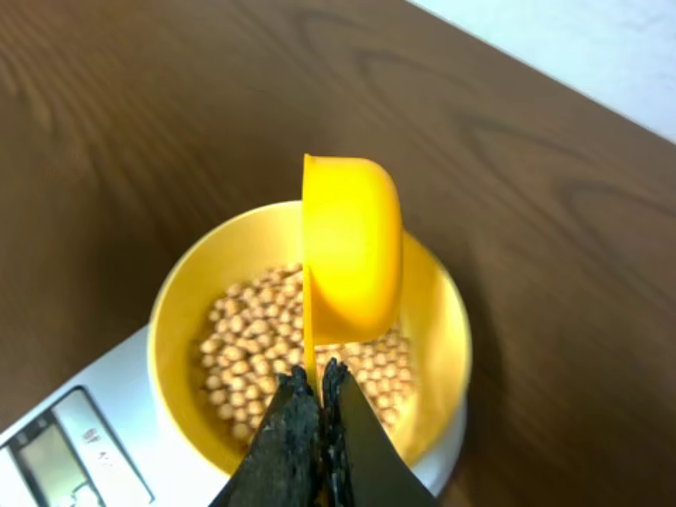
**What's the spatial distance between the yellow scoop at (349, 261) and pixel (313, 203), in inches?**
0.7in

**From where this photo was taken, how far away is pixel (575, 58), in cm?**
I'd say 38.0cm.

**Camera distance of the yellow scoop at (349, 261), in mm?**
117mm from the camera.

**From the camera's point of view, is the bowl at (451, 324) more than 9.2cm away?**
Yes

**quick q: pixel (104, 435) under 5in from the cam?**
No

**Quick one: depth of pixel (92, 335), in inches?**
Somewhere near 9.7in.

